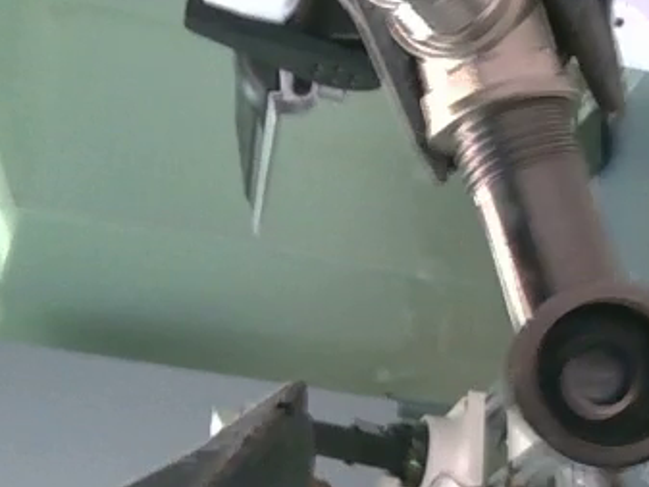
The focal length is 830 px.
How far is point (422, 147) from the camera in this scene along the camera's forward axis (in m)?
0.146

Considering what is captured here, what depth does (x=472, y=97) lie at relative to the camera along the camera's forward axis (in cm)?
12.9

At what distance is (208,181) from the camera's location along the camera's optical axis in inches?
66.06

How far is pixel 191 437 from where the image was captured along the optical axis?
2.113 metres

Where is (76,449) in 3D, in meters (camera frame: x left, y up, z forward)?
(0.568, -0.489, 2.080)

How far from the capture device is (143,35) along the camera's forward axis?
4.742 feet

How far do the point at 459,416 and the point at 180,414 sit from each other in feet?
3.936

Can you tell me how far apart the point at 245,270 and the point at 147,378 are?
48.9 centimetres

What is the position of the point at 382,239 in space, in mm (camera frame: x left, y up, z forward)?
(-126, 7, 1749)

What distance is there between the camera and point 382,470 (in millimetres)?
1165

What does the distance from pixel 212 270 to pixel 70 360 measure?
0.532 metres

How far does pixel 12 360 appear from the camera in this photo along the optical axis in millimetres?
2173

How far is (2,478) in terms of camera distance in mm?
2041

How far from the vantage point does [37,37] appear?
1461mm

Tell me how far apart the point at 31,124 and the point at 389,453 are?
0.910 metres

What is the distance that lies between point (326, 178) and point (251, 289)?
40.3 cm

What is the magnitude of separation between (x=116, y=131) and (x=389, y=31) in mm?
1517

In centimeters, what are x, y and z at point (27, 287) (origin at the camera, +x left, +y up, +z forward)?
(62.8, -10.2, 197.8)
